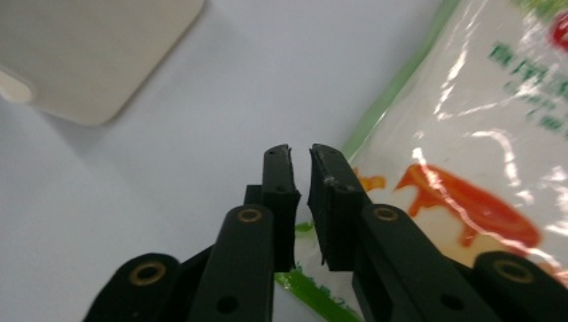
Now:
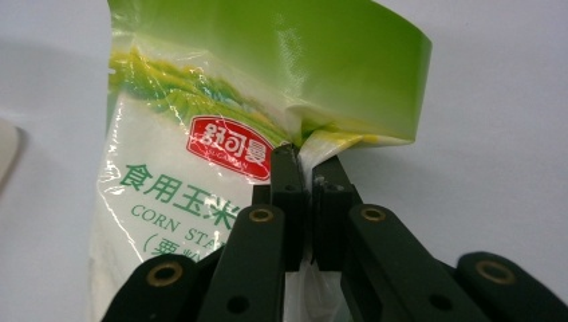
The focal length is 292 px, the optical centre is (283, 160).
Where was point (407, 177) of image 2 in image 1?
out of view
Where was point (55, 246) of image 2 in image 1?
[235, 107]
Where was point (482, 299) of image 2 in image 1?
on the gripper
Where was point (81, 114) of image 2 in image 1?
out of view
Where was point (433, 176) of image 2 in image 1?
out of view
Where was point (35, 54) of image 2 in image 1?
out of view
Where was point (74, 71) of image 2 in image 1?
out of view
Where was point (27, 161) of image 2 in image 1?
[207, 22]
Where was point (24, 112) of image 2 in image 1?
out of view
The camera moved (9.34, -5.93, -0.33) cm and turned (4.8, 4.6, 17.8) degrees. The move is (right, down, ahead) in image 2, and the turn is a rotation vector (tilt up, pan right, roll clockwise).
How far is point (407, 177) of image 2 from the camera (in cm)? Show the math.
Same point in image 1: out of view, so can't triangulate
Estimated depth ≈ 13.6 cm
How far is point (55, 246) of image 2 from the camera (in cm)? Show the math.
Same point in image 1: (235, 107)
Lens distortion: small
Corrected for the turn = (235, 107) rotated by (-4.8, -4.6, -17.8) degrees = (201, 152)
Disparity in x = 201 - 55 = 146 px
Pixels from centre = 201 - 283 = -82 px
Depth = (focal length * move right - pixels from centre * move ahead) / disparity = (292 * 9.34 - (-82) * (-0.33)) / 146 = (2727.28 - 27.06) / 146 = 2700.22 / 146 = 18.5 cm
